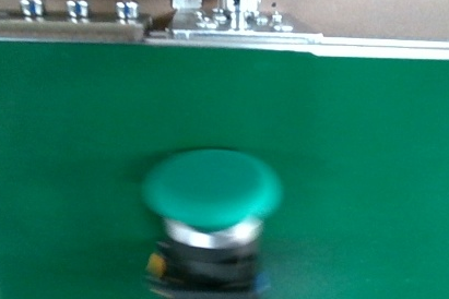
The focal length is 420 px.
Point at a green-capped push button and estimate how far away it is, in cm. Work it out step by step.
Pixel: (210, 190)
Edges: (144, 190), (280, 190)
Apparent size = 280 - 144 = 136 px
Actual size ≈ 4.8 cm
Distance = focal length × actual size / apparent size = 420 × 4.8 / 136 = 14.8 cm
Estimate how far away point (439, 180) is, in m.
0.157
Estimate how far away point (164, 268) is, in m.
0.155
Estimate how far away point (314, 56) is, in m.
0.133
